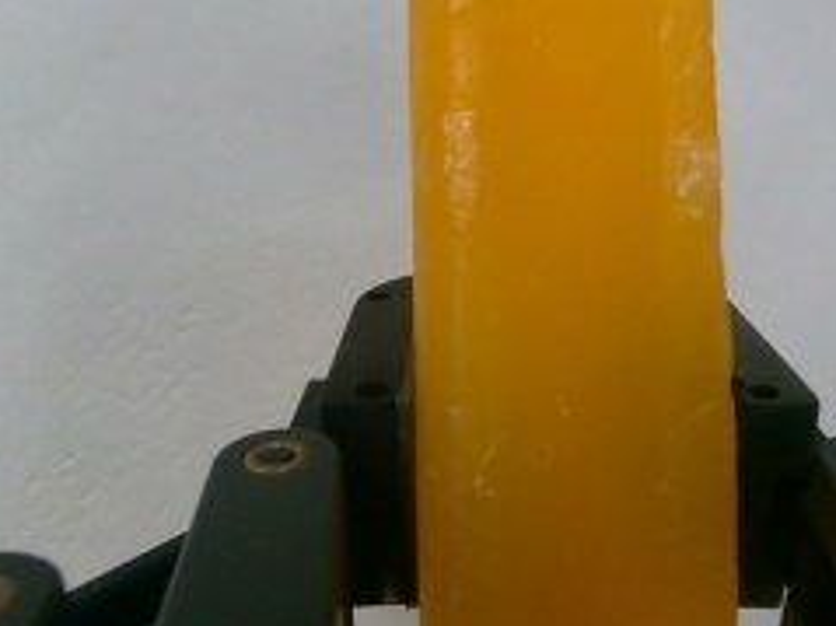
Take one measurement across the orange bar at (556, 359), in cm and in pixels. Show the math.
Physical size ≈ 3.3 cm
Edges: (417, 362), (728, 356)
Size in the image = √((728 − 417)² + (362 − 356)²) = 311 px
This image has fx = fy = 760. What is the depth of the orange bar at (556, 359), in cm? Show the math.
Distance from the camera = focal length × physical size / size in the image = 760 × 3.3 / 311 = 8.1 cm
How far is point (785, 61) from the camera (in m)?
0.19
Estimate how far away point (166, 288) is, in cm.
17.7
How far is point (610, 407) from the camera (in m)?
0.08
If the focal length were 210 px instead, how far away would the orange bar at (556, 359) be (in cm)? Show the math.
Distance from the camera = focal length × physical size / size in the image = 210 × 3.3 / 311 = 2.2 cm
